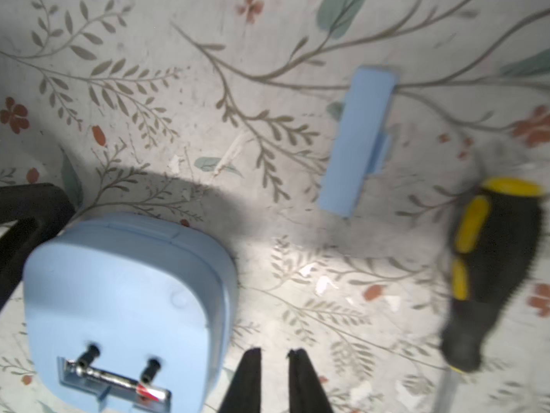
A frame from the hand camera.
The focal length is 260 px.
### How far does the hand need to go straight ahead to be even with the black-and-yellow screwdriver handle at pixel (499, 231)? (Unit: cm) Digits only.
2.4

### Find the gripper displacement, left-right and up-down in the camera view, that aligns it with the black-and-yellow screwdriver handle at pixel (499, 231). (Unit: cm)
right 8.3; up 3.8

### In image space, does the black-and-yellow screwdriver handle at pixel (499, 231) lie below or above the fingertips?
above

